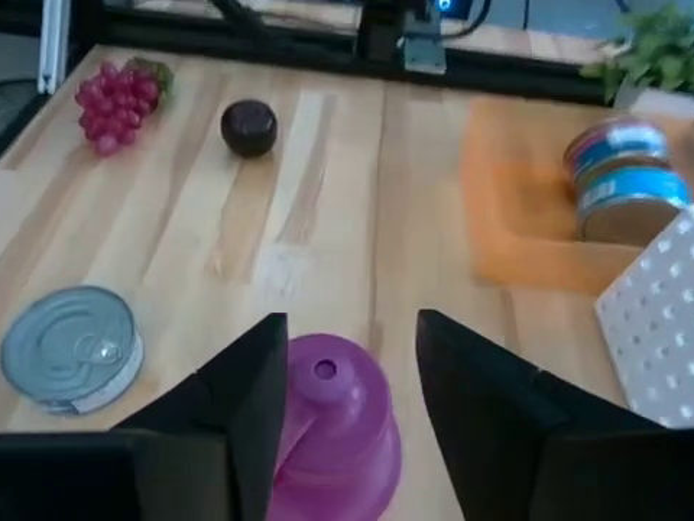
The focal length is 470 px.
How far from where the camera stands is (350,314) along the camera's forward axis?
37.8 centimetres

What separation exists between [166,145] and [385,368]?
1.042 feet

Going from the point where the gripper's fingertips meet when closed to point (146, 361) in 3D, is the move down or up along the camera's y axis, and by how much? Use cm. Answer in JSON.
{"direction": "down", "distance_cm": 5.5}

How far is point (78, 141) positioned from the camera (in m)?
0.465

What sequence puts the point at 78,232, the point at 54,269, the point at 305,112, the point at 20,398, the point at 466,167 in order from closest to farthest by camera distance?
the point at 20,398 → the point at 54,269 → the point at 78,232 → the point at 466,167 → the point at 305,112

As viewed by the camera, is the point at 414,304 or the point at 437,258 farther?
the point at 437,258

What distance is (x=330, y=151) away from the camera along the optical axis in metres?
0.497

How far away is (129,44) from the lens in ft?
1.886

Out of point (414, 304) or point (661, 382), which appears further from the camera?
point (414, 304)

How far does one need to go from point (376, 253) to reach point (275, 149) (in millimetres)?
165

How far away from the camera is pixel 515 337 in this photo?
38.2 centimetres

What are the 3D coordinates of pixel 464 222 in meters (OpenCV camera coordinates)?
(0.111, -0.037, 0.454)

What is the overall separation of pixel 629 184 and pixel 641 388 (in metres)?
0.159

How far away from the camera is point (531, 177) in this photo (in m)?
0.504

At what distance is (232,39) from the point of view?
0.582 meters

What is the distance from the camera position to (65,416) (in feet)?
0.986

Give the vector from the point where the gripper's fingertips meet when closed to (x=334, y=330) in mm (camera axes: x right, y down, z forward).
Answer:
(-14, 37, 258)

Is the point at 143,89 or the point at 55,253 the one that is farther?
the point at 143,89

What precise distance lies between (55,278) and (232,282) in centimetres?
14.2

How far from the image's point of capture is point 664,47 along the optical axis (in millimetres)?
474

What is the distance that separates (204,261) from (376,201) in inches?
6.79

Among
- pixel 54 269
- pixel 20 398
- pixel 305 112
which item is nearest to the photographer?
pixel 20 398

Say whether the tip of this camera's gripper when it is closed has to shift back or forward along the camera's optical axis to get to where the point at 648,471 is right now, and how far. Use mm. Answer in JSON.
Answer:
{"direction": "back", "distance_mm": 65}

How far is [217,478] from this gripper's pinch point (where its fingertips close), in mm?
59

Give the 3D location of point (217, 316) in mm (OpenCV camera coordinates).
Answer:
(-101, 43, 362)

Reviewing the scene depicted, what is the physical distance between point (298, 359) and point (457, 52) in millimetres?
583

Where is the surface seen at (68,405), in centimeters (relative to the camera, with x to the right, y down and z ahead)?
(-17.8, 9.3, 28.9)
